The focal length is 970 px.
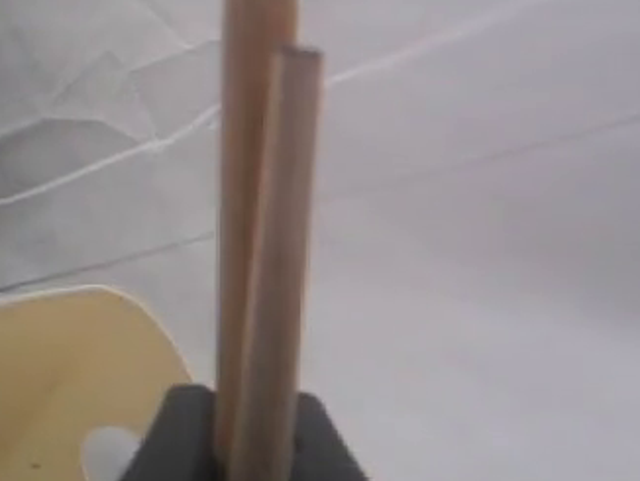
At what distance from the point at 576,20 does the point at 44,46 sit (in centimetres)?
31.8

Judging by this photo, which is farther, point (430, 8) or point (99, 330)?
point (430, 8)

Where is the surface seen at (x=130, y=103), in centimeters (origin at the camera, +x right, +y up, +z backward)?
(-11.4, 8.2, -57.5)

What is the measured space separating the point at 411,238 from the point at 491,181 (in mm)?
47

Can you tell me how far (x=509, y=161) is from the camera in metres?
0.468

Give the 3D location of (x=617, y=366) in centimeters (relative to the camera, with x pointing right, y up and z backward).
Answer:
(13.2, -5.6, -44.2)

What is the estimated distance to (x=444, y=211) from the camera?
18.56 inches

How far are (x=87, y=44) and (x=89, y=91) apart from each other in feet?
0.095

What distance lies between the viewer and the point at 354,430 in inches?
18.95

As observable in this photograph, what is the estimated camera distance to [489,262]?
0.462m

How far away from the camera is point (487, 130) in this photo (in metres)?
0.472

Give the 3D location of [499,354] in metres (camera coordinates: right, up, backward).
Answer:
(0.084, -0.053, -0.457)

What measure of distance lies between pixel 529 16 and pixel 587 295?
136mm

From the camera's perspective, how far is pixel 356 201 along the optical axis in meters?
0.486

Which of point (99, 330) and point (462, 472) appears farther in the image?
point (462, 472)

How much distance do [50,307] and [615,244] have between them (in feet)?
0.871

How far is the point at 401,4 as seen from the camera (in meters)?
0.489

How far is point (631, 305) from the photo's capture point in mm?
445

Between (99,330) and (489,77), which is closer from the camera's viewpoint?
(99,330)

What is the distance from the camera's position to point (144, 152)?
1.876 feet

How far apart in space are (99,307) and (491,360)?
214 millimetres
